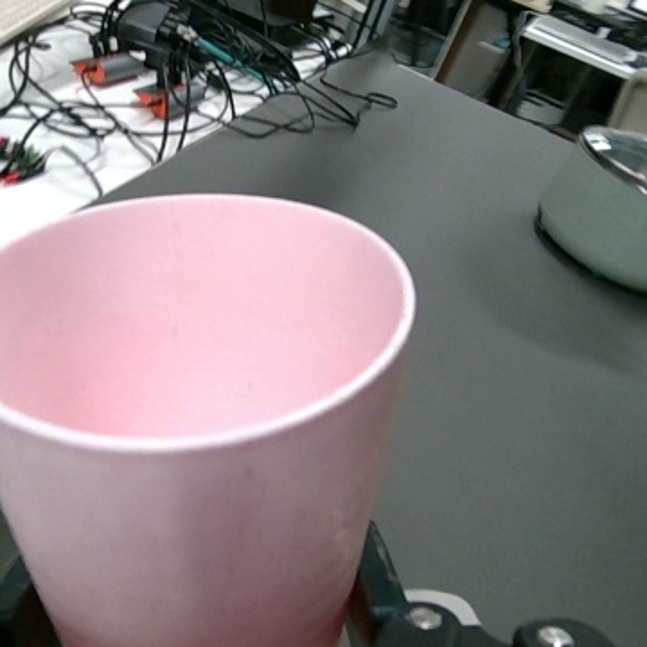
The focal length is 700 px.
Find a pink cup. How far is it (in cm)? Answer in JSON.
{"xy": [173, 365], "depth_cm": 14.6}
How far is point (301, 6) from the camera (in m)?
1.304
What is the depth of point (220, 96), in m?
1.038
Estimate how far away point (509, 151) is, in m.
1.237
